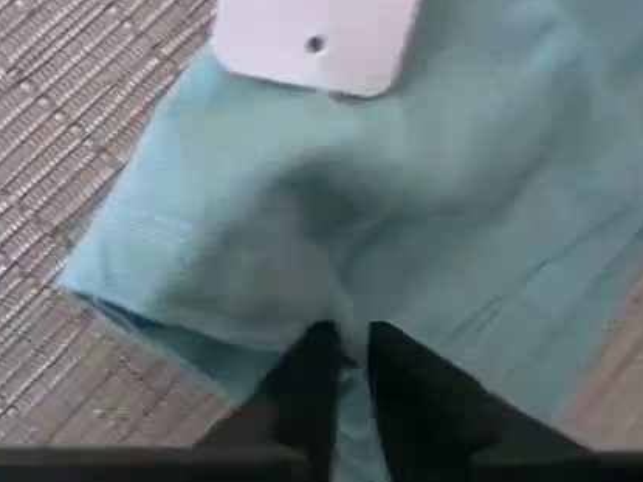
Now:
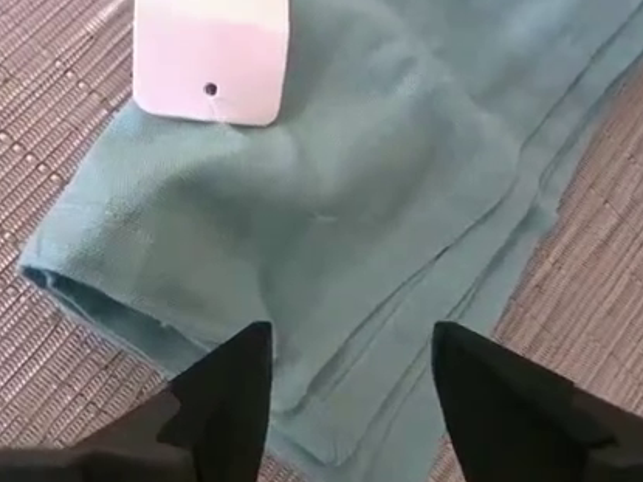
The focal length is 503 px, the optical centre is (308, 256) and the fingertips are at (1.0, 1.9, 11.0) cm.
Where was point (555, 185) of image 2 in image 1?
out of view
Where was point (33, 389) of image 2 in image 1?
[55, 401]
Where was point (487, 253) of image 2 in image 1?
[596, 262]
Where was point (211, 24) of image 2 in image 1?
out of view
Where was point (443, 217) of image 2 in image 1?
[558, 219]
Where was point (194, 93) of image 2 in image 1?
[294, 49]
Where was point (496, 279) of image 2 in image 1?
[603, 292]
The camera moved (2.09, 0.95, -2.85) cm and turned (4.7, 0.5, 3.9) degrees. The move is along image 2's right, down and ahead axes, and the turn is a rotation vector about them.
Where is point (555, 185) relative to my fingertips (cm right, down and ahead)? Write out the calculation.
Match in image 1: out of view, so can't triangulate
Depth by eye ≈ 19.3 cm
Right of the camera = (x − centre x) × depth ÷ focal length = (555 − 308) × 19.3 ÷ 503 = 9.5 cm
Down from the camera = (y − centre y) × depth ÷ focal length = (185 − 256) × 19.3 ÷ 503 = -2.7 cm
Offset = (right, down, depth) − fingertips = (9.5, -2.7, 19.3) − (1.0, 1.9, 11.0) = (8.5, -4.6, 8.3) cm
Between the fingers? no
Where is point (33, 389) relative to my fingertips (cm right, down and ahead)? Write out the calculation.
Match in image 1: (55, 401)
Lens distortion: small
With the camera's turn undone = (55, 401) rotated by (-4.7, -0.5, -3.9) degrees = (54, 465)
Shift in y = 465 − 389 = 76 px
Pixels from centre = 465 − 256 = 209 px
Depth = (focal length × move down − pixels from centre × move ahead) ÷ shift = (503 × 0.95 − 209 × (-2.85)) ÷ 76 = (477.85 − (-595.65)) ÷ 76 = 1073.5 ÷ 76 = 14.1 cm
Right of the camera = (x − centre x) × depth ÷ focal length = (33 − 308) × 14.1 ÷ 503 = -7.7 cm
Down from the camera = (y − centre y) × depth ÷ focal length = (389 − 256) × 14.1 ÷ 503 = 3.7 cm
Offset = (right, down, depth) − fingertips = (-7.7, 3.7, 14.1) − (1.0, 1.9, 11.0) = (-8.7, 1.8, 3.1) cm
Between the fingers? no
